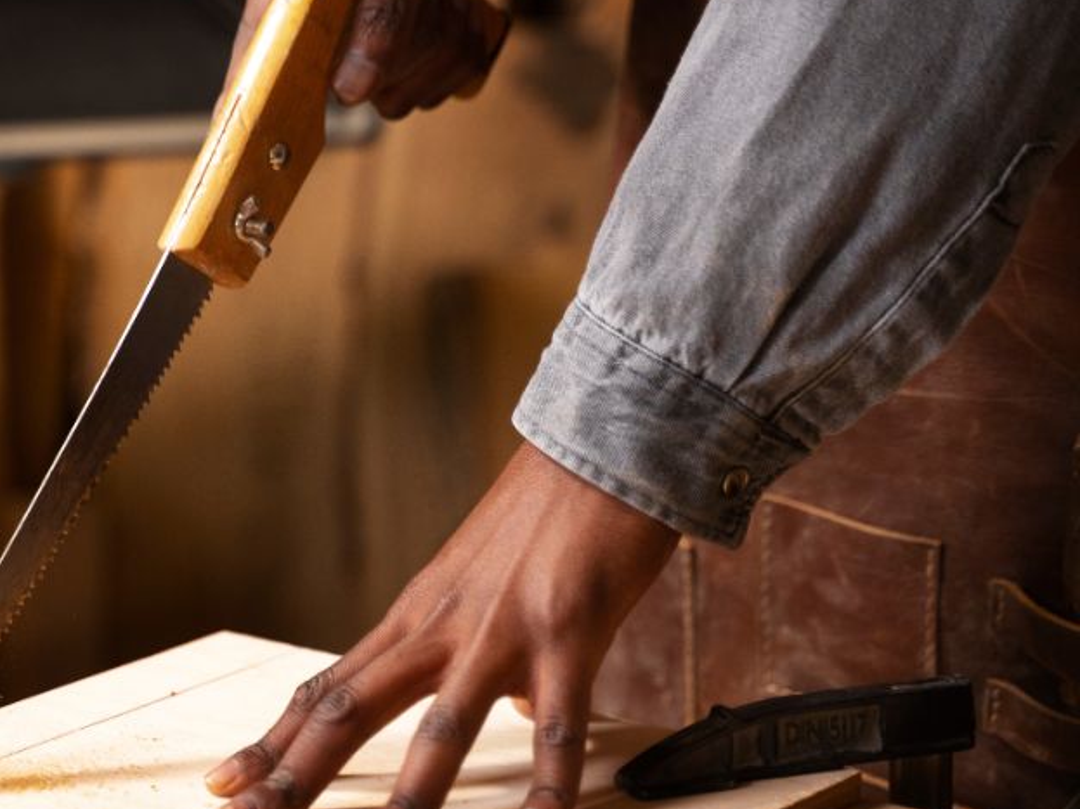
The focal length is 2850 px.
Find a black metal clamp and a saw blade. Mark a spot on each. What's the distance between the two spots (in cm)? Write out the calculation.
Black metal clamp: pixel (819, 742), depth ≈ 106.9 cm
Saw blade: pixel (28, 544), depth ≈ 113.7 cm
Offset in the image plane ≈ 31.4 cm
Depth offset = 113.7 - 106.9 = 6.8 cm
Straight-line distance = √(offset in the image plane² + depth offset²) = √(31.4² + 6.8²) = 32.1 cm
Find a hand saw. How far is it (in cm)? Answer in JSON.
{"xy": [170, 304], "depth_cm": 115.0}
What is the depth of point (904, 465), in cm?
127.7
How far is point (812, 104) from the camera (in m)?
1.050
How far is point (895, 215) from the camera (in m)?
1.057
